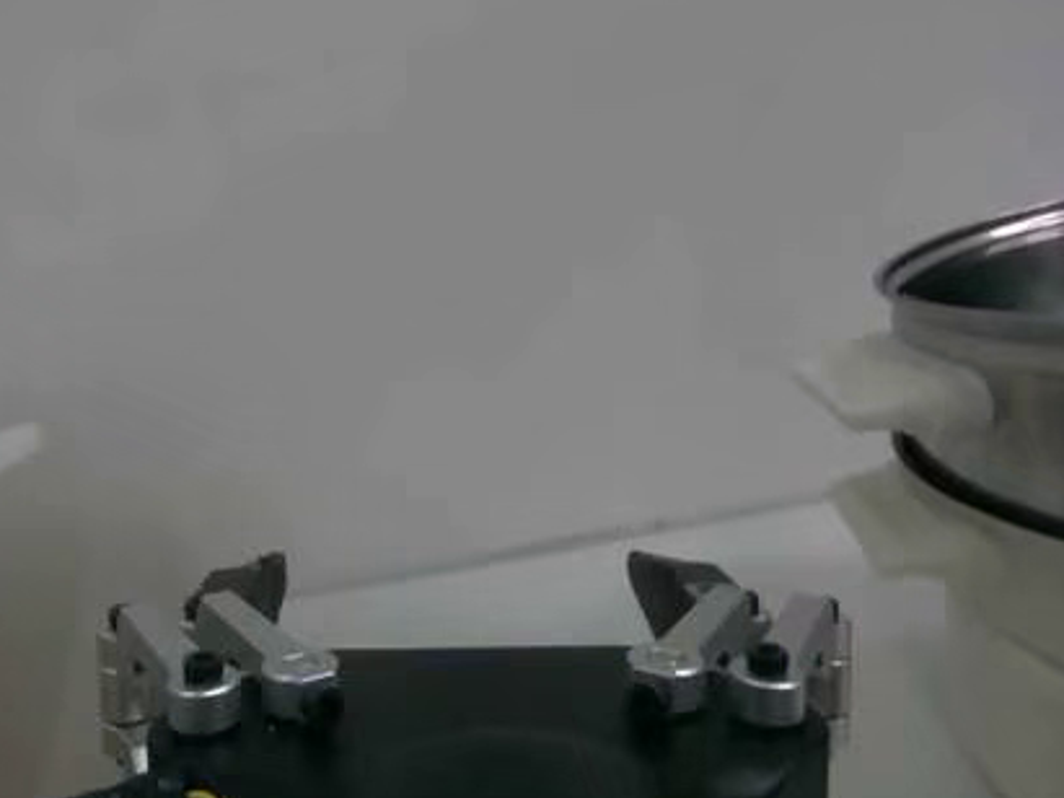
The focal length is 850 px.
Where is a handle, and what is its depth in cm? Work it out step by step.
Location: (886, 387)
Edge pixels: (798, 378), (987, 387)
Span in the image = sqrt((987 - 798)^2 + (387 - 378)^2) = 189 px
Physical span: about 7.3 cm
Distance from the camera = focal length * physical span / span in the image = 850 * 7.3 / 189 = 32.8 cm
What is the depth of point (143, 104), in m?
0.669
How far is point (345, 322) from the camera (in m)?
0.688
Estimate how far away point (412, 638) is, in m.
0.610
